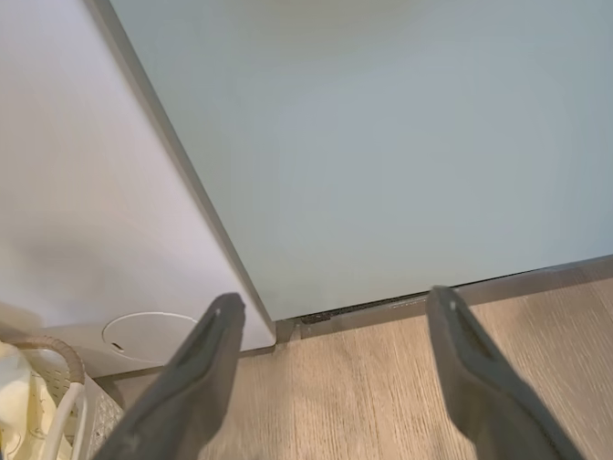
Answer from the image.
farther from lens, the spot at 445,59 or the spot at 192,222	spot at 192,222
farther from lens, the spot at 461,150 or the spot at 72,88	spot at 461,150
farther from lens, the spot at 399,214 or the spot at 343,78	spot at 399,214
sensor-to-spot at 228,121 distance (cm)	28.1
